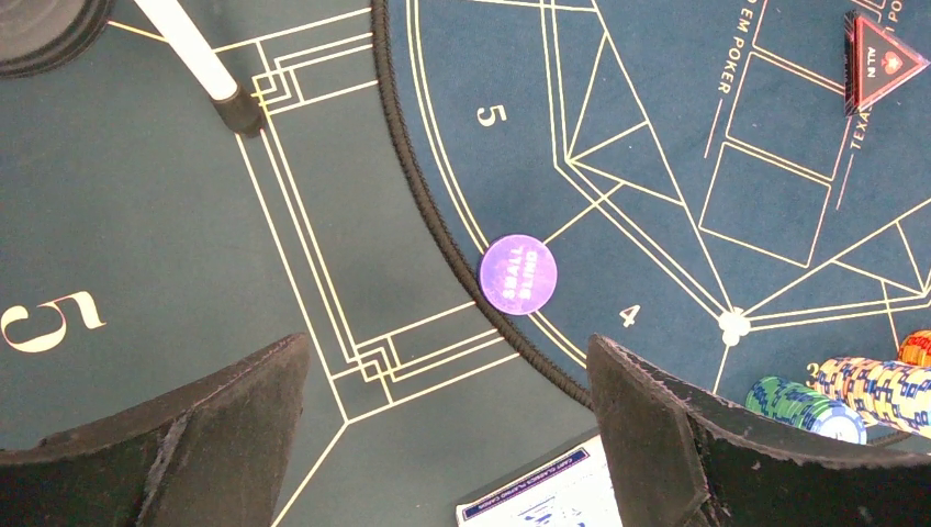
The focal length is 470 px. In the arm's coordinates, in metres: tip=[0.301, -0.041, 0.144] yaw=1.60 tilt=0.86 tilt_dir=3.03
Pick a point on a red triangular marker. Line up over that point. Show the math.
Red triangular marker: pixel (884, 63)
Spot straight below the gripper: (422, 311)
Offset right in the picture ≈ 0.314 m
Offset up in the picture ≈ 0.167 m
Picture right, in the arm's axes = (cos(yaw), sin(yaw)) = (cos(1.60), sin(1.60)) = (-0.029, 1.000)
Picture up, in the arm's axes = (-sin(yaw), cos(yaw)) = (-1.000, -0.029)
Move = offset right × picture right + offset up × picture up = 0.314 × (-0.029, 1.000) + 0.167 × (-1.000, -0.029) = (-0.176, 0.309) m
Target = tip + move = (0.301, -0.041) + (-0.176, 0.309) = (0.125, 0.268) m
Distance to move = √((-0.176)² + 0.309²) = 0.356 m
Lined up before the move (within 0.02 m)? 0.356 ≥ 0.02, so no
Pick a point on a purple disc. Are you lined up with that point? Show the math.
Purple disc: pixel (518, 264)
Spot straight below the gripper: (422, 311)
Offset right in the picture ≈ 0.056 m
Offset up in the picture ≈ 0.027 m
Picture right, in the arm's axes = (cos(yaw), sin(yaw)) = (cos(1.60), sin(1.60)) = (-0.029, 1.000)
Picture up, in the arm's axes = (-sin(yaw), cos(yaw)) = (-1.000, -0.029)
Move = offset right × picture right + offset up × picture up = 0.056 × (-0.029, 1.000) + 0.027 × (-1.000, -0.029) = (-0.029, 0.055) m
Target = tip + move = (0.301, -0.041) + (-0.029, 0.055) = (0.272, 0.014) m
Distance to move = √((-0.029)² + 0.055²) = 0.062 m
Lined up (within 0.02 m)? 0.062 ≥ 0.02, so no
